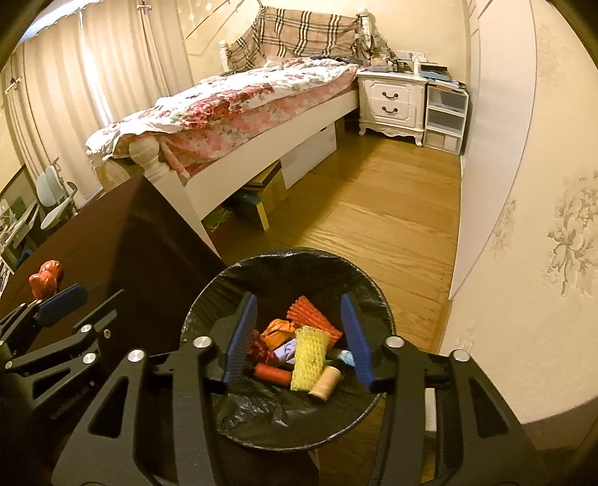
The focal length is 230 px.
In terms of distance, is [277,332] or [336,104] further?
[336,104]

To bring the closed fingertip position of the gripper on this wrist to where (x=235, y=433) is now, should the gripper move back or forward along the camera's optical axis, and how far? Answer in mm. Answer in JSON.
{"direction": "forward", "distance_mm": 43}

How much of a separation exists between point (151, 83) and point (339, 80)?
7.914 feet

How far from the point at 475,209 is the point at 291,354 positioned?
2.535 ft

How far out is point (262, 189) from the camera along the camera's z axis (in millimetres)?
999

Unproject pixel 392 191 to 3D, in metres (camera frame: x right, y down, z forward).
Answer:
(0.498, -0.274, 1.156)

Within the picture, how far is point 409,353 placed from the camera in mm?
65

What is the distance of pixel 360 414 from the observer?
17.0cm

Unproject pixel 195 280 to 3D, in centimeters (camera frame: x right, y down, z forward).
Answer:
(-20.4, 7.6, 41.1)

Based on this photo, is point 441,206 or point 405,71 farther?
point 405,71

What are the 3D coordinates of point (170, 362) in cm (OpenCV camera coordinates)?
(-4.5, 4.2, 6.3)

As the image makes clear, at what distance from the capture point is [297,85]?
3.037 feet

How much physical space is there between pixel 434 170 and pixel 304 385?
1.484 metres

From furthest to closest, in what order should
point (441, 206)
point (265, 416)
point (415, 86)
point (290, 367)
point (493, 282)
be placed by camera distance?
point (415, 86)
point (441, 206)
point (493, 282)
point (290, 367)
point (265, 416)

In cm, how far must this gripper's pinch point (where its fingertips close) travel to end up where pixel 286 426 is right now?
17.5

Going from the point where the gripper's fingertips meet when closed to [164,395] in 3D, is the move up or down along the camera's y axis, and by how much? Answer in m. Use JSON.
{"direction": "down", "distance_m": 0.018}

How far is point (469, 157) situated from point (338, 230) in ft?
2.879

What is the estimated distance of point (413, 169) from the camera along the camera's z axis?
50.87 inches

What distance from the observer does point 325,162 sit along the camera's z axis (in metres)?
1.453

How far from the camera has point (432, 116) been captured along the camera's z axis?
4.311ft

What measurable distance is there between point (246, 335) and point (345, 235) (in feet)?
3.017

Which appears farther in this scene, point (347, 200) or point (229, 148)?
point (347, 200)

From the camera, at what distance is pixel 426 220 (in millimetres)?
976

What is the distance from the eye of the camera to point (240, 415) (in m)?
0.199

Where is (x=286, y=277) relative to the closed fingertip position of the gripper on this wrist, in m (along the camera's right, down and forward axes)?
(-0.021, 0.015, 0.203)

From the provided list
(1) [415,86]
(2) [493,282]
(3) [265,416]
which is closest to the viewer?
(3) [265,416]

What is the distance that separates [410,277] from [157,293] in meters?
0.801
